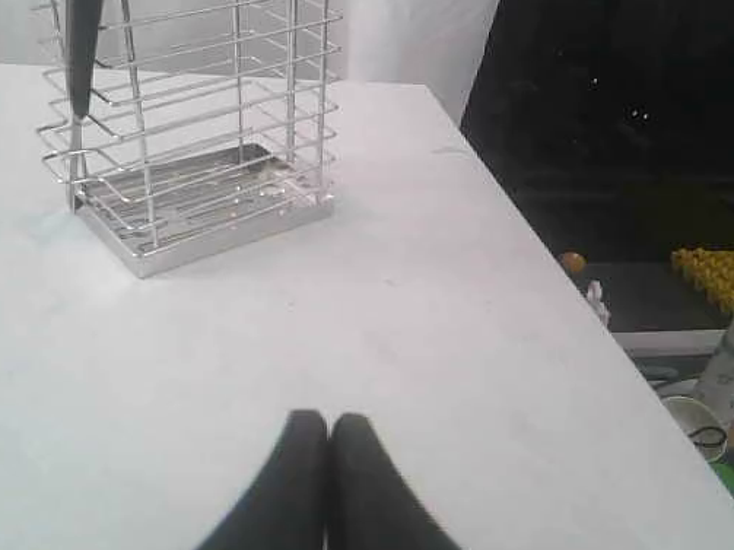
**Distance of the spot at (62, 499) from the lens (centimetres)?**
The camera is 30.3 cm from the spot at (62, 499).

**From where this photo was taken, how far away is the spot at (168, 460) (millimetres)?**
Approximately 325 mm.

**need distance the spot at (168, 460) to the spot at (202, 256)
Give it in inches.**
I'd say 6.4 in.

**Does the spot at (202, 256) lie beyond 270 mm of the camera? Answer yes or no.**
Yes.

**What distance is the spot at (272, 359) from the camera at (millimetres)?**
Depth: 387 mm.

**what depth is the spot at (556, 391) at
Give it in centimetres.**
Approximately 38.4 cm.

